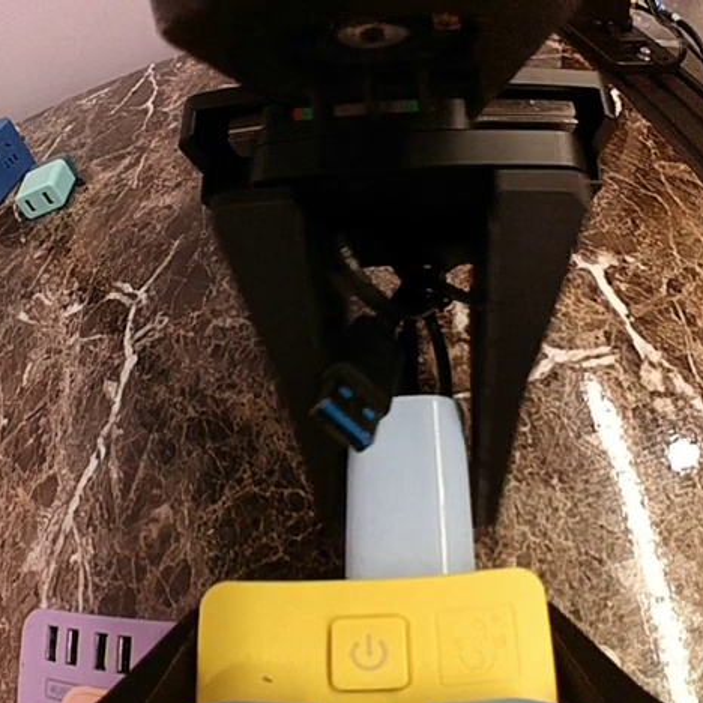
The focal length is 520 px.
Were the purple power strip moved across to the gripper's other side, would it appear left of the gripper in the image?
no

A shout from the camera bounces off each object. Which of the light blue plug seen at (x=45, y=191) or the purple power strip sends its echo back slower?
the light blue plug

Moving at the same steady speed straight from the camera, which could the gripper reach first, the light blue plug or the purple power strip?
the purple power strip

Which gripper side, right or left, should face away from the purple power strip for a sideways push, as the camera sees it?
right

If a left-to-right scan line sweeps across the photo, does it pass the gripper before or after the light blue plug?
after

